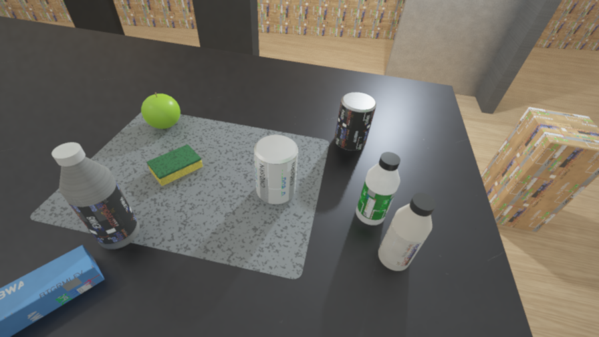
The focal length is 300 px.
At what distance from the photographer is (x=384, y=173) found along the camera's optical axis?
45.5cm

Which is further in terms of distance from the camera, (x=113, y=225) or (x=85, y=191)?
(x=113, y=225)

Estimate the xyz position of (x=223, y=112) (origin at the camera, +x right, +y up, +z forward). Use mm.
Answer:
(-192, 141, 748)

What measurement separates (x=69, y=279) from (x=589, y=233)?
7.210 feet

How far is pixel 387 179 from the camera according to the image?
0.456 meters

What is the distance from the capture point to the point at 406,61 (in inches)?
97.36

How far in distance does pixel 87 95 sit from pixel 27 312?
0.580 m

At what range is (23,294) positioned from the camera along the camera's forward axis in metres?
0.372

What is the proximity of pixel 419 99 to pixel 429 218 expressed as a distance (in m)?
0.556

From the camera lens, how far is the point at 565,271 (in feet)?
4.578

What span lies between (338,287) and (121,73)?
84.1 centimetres

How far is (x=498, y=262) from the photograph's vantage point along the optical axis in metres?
0.489

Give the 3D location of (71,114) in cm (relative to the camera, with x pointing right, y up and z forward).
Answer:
(-54.4, 12.8, 70.5)

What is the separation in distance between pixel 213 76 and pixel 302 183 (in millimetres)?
494

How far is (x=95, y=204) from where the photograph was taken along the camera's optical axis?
1.295 ft

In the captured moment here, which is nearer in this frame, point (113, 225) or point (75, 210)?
point (75, 210)

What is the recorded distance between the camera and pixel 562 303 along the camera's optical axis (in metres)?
1.285

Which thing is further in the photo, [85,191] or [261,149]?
[261,149]

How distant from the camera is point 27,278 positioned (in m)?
0.387

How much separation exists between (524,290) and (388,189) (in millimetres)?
1317

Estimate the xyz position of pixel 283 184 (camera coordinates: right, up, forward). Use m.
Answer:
(-0.028, -0.028, 0.509)
